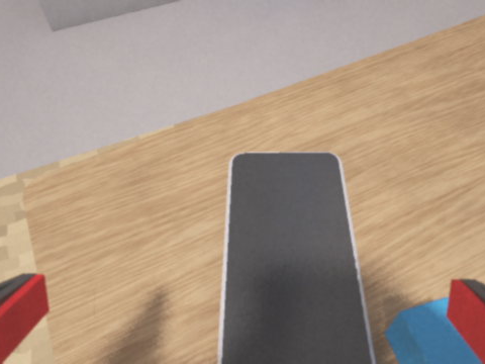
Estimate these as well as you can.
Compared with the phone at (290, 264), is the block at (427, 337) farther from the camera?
nope
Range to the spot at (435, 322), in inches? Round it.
7 inches
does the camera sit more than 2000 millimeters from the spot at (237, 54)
nope
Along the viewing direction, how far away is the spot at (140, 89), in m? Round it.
1.45 meters
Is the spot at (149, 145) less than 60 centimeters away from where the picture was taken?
yep
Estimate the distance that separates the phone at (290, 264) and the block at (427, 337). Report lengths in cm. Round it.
7 centimeters
